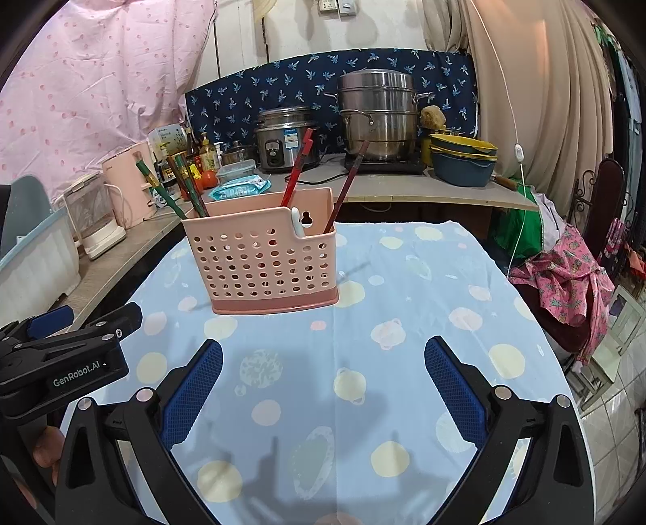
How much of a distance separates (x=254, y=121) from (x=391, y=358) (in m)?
1.23

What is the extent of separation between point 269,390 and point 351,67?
3.959 feet

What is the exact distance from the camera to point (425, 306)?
32.1cm

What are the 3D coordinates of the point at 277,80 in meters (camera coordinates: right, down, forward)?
(-0.220, -0.890, 0.899)

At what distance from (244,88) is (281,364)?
1.24m

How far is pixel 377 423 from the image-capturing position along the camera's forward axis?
20.1 cm

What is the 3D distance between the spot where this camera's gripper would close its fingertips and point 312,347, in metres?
0.16

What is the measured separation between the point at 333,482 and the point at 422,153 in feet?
3.40

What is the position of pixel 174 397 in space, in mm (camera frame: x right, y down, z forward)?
(-48, 40, 61)

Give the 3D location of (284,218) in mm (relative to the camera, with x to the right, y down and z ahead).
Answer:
(-43, -57, 266)

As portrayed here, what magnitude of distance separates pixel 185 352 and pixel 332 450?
0.22 m

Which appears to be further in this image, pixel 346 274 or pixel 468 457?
pixel 346 274

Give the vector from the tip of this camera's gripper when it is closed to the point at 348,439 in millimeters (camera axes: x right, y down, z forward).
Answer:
(20, 117, 62)

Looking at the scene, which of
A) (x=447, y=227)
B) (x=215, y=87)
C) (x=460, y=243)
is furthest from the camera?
(x=215, y=87)

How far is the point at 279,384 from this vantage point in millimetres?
244

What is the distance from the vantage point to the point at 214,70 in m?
0.94

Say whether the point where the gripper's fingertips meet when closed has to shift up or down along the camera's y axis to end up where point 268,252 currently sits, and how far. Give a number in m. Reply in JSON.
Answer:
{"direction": "up", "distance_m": 0.059}

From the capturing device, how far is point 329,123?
103.3cm

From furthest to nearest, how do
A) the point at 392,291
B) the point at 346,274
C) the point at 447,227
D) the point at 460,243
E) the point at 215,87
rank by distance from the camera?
the point at 215,87 → the point at 447,227 → the point at 460,243 → the point at 346,274 → the point at 392,291

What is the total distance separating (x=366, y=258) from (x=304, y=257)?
158 mm

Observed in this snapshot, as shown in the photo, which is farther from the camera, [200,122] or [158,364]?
[200,122]

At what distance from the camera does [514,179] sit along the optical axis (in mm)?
888

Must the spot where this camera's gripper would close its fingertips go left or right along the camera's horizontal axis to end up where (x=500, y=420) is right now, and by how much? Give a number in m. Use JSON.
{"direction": "right", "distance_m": 0.048}

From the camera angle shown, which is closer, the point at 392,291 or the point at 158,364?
the point at 158,364

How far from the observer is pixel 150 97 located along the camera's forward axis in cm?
71.6

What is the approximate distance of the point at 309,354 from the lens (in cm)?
27.5

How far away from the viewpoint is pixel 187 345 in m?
0.29
